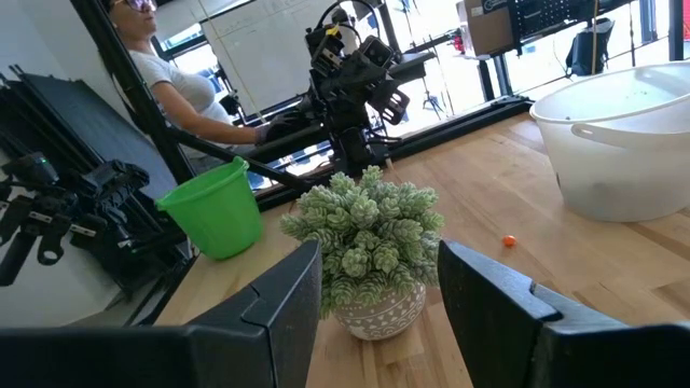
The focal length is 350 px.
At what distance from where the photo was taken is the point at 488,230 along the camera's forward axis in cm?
41.1

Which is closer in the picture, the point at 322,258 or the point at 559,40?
the point at 322,258

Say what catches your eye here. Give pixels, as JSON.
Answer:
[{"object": "person", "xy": [163, 65]}]

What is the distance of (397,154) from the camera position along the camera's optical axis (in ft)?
2.490

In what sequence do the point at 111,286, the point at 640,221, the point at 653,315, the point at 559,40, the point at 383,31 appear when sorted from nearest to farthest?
the point at 653,315 < the point at 640,221 < the point at 383,31 < the point at 111,286 < the point at 559,40

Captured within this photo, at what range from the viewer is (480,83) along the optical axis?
2605 mm

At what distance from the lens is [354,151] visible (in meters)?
0.741

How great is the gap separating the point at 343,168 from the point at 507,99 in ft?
1.353

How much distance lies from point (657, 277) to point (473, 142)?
1.463 ft

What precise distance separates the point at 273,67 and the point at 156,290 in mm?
2227

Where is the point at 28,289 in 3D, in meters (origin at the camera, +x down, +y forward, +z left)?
(0.749, 2.699, 2.536)

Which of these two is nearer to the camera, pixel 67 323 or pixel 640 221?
pixel 640 221

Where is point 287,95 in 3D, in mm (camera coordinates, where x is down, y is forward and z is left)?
(-951, 3366, 630)

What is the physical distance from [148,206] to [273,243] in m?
2.607

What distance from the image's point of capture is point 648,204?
32.2 centimetres

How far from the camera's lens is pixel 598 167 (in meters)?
0.320

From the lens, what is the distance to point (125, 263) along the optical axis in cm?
306.4

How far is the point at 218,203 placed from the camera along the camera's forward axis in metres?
0.556
